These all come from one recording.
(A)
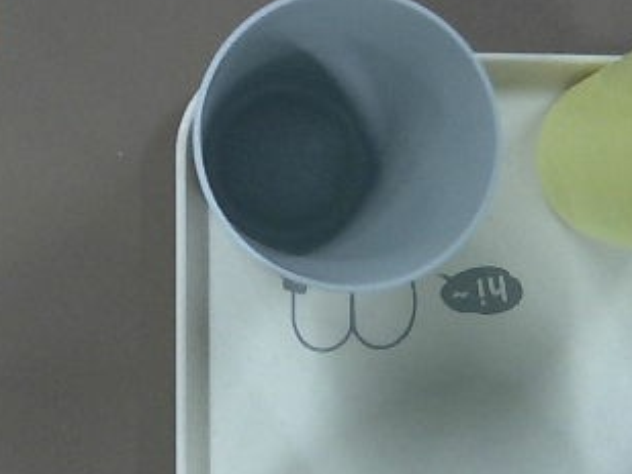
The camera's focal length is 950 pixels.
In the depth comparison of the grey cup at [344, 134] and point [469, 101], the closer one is point [469, 101].
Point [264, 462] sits 31.1 centimetres from the camera.
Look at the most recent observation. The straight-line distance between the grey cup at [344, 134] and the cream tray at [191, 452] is 11.4 centimetres.
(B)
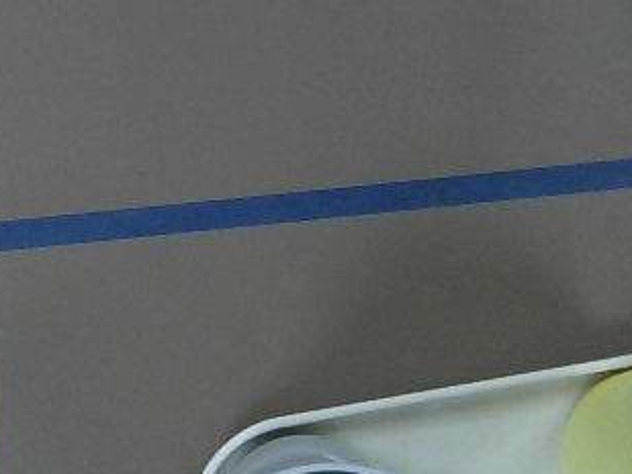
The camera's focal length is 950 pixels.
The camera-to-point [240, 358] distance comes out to 31.7 centimetres.
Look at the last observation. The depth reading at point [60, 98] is 31.1 centimetres.
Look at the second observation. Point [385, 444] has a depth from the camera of 31.8 centimetres.
